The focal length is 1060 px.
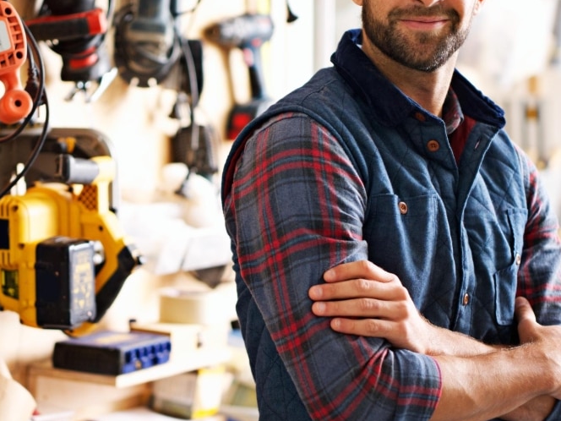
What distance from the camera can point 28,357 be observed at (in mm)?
1993

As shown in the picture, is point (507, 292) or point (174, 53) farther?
point (174, 53)

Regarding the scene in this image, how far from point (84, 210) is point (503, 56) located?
2260mm

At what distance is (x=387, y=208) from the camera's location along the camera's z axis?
146 cm

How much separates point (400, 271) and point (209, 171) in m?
0.96

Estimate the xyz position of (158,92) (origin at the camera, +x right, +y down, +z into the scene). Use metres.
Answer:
(-0.27, -0.26, 2.30)

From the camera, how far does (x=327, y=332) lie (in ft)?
4.33

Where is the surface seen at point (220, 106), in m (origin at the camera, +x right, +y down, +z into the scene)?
(-0.14, -0.25, 2.54)

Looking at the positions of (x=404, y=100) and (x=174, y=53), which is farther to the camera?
(x=174, y=53)

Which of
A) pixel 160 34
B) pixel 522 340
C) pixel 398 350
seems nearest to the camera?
pixel 398 350

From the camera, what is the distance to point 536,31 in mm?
3843

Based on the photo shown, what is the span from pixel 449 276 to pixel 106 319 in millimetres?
915

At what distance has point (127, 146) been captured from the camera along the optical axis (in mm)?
2219

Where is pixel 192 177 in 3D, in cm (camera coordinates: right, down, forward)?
(-19, -7, 228)

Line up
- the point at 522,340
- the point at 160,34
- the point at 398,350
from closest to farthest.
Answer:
the point at 398,350 → the point at 522,340 → the point at 160,34

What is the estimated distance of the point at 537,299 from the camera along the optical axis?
1.68m

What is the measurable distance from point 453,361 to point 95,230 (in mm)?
710

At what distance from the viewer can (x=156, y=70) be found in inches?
82.8

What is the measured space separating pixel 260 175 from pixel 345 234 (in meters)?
0.14

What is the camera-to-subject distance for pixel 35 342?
201cm

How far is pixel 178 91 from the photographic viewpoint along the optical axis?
2300 millimetres

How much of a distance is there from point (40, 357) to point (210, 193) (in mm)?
510

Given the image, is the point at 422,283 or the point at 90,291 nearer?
the point at 422,283
